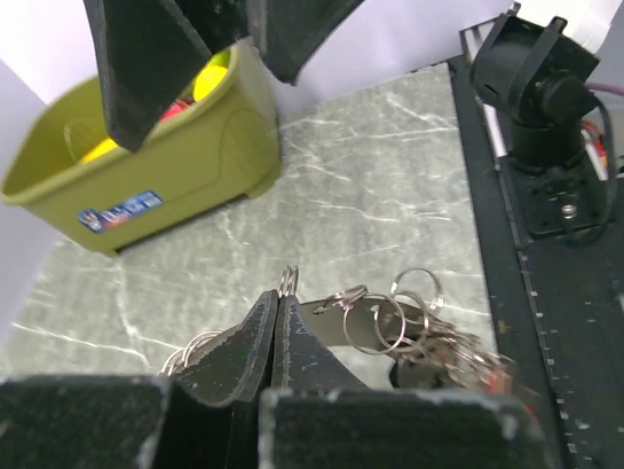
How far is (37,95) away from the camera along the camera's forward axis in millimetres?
803

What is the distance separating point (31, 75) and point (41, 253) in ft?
1.027

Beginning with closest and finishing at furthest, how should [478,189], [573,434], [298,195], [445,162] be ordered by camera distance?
1. [573,434]
2. [478,189]
3. [445,162]
4. [298,195]

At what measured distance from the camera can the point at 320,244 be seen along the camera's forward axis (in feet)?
1.732

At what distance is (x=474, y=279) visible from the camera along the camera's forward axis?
1.380 ft

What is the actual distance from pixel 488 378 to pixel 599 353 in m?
0.084

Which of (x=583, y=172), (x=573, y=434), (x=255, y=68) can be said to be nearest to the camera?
(x=573, y=434)

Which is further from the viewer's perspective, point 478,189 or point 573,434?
point 478,189

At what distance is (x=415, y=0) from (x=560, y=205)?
1.265 feet

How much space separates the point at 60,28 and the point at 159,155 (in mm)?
364

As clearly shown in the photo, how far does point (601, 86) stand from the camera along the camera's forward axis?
49.1cm

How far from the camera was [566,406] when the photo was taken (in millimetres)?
326

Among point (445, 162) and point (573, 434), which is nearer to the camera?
point (573, 434)

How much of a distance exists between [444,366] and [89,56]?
0.735 metres

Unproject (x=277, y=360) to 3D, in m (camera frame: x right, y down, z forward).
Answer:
(-0.007, 0.026, 0.090)

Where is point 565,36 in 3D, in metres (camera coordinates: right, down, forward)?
(0.189, -0.148, 0.343)

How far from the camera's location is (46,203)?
1.861ft

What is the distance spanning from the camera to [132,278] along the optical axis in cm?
63.8

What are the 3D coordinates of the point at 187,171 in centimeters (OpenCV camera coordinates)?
(-15.7, -7.9, 56.4)

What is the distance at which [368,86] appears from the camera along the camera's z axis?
746 mm

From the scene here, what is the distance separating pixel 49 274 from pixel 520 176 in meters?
0.720

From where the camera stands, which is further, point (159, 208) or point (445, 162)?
point (159, 208)

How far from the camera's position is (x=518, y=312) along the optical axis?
387 mm
